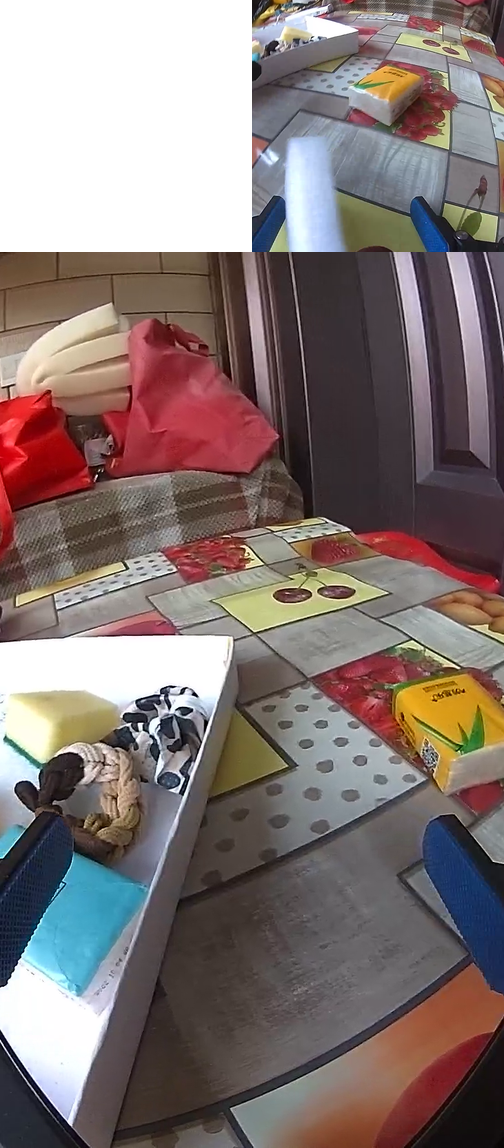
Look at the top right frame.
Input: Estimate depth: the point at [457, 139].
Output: 0.167 m
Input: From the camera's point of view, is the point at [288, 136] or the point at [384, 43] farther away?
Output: the point at [384, 43]
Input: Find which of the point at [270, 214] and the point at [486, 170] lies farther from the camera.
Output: the point at [486, 170]
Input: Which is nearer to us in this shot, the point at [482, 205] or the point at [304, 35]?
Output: the point at [482, 205]
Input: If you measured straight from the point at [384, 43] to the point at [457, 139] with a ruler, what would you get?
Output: 0.252 m
